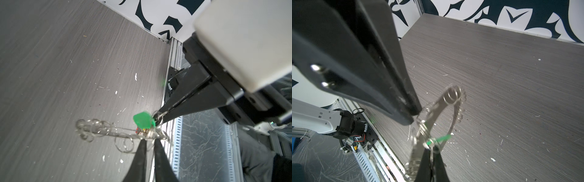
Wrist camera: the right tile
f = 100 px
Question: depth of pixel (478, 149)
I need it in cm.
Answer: 33.0 cm.

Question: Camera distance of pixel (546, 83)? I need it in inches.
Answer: 13.8 in.

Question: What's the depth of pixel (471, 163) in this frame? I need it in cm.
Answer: 32.0 cm.

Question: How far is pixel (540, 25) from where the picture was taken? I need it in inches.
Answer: 16.7 in.

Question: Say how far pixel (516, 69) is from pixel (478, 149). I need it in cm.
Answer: 31.9 cm.

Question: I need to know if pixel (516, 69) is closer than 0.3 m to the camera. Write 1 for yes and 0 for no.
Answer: 0

